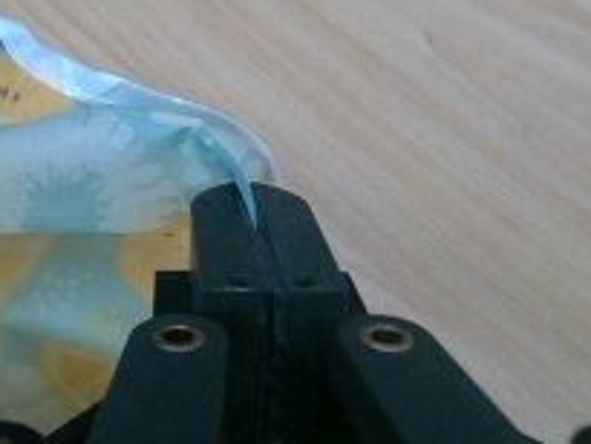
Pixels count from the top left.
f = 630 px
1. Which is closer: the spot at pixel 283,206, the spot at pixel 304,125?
spot at pixel 283,206
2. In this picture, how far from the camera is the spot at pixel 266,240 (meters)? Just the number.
0.093
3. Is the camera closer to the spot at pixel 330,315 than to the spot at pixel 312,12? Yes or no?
Yes
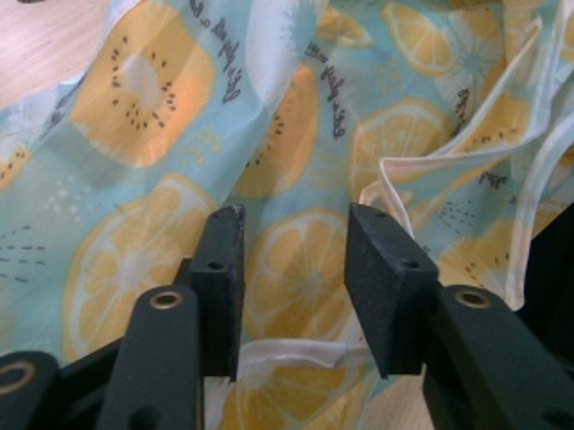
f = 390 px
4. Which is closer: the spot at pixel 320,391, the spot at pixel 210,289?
spot at pixel 210,289
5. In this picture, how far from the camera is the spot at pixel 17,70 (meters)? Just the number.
0.318
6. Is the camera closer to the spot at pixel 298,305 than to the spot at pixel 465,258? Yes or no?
Yes
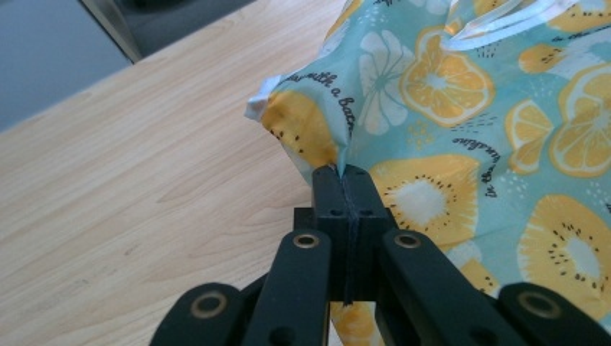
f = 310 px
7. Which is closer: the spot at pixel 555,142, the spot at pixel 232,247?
spot at pixel 555,142
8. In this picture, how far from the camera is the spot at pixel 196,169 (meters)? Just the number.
0.250
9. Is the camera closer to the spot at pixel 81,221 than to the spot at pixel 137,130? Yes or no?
Yes
